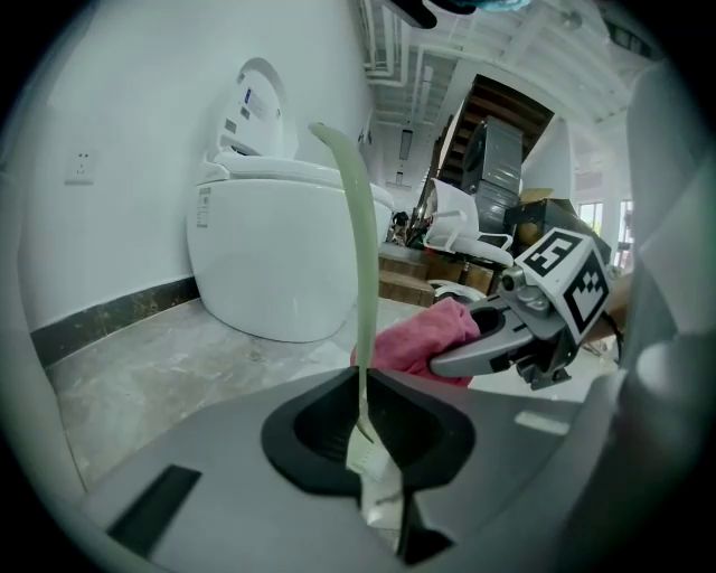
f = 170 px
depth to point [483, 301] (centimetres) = 18.9
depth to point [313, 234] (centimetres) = 35.1
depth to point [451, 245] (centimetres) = 95.0
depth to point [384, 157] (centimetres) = 384.2
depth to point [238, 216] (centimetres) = 32.1
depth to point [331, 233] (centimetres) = 36.2
